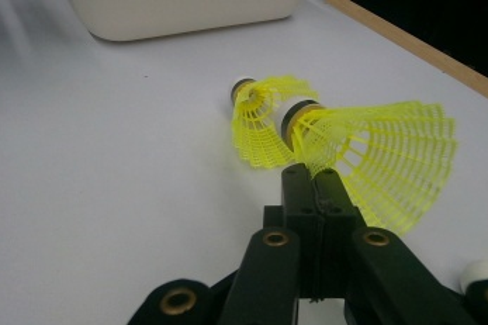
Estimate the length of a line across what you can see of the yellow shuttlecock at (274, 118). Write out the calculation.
Physical span ≈ 6.0 cm
Endpoints: (273, 78), (276, 165)
Span in pixels = √((276 − 273)² + (165 − 78)²) = 87 px
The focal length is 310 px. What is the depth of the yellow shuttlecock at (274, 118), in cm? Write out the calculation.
Distance = focal length × physical span ÷ span in pixels = 310 × 6.0 ÷ 87 = 21.4 cm
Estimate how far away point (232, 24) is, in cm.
33.7
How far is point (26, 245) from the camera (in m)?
0.156
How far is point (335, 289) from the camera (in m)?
0.082
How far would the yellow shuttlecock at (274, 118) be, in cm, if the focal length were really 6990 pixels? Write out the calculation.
Distance = focal length × physical span ÷ span in pixels = 6990 × 6.0 ÷ 87 = 482.1 cm
